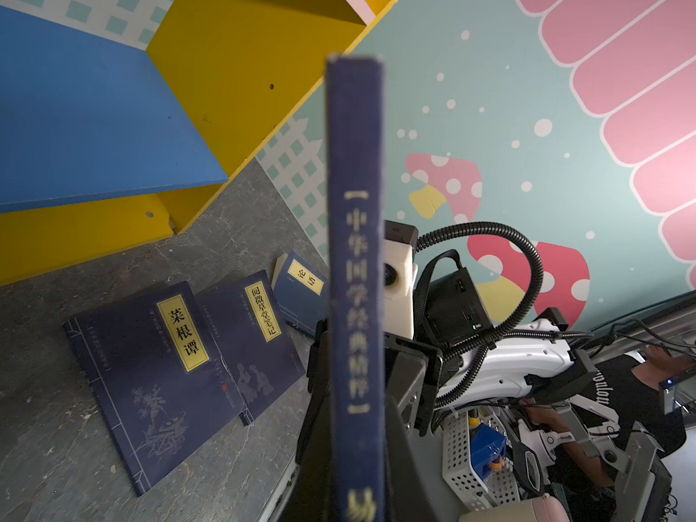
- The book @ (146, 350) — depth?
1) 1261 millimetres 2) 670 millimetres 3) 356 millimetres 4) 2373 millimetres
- 3)
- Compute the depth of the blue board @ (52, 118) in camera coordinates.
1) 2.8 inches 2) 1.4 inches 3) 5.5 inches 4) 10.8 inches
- 4)
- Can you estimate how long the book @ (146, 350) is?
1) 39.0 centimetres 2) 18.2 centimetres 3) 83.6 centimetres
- 2)
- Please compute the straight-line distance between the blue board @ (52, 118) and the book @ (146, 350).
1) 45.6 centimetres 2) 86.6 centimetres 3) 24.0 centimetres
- 3)
